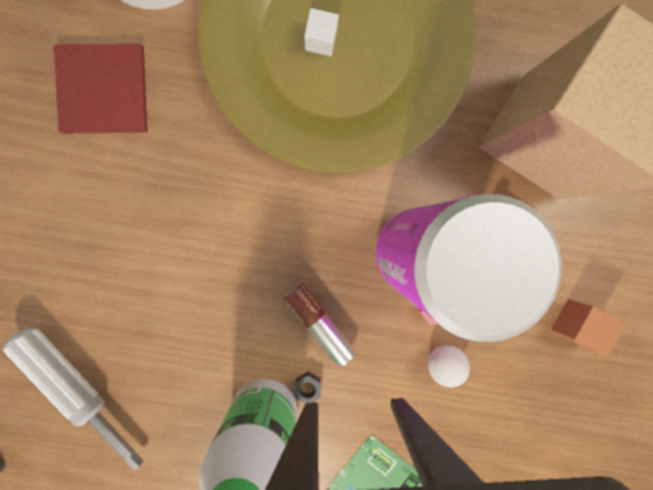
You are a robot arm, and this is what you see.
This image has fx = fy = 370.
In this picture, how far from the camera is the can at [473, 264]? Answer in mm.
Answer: Maybe 161 mm.
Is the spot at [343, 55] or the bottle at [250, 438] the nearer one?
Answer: Should be the bottle at [250, 438].
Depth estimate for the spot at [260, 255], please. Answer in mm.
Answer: Its depth is about 281 mm.
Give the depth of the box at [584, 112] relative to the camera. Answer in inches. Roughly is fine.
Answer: Estimated at 7 in.
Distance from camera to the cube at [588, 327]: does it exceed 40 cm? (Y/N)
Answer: N
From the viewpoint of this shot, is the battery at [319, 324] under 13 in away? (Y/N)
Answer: Y
